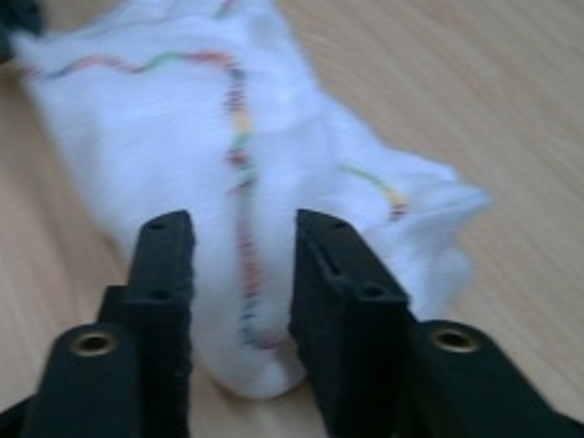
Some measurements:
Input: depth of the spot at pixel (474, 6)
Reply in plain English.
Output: It's 31.6 centimeters away.
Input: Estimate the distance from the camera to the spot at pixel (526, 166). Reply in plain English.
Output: 25.3 centimeters, roughly.
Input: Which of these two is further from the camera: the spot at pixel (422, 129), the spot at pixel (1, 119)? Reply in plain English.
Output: The spot at pixel (422, 129) is further away.
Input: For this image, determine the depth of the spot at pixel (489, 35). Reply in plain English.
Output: Somewhere near 30.4 centimeters.
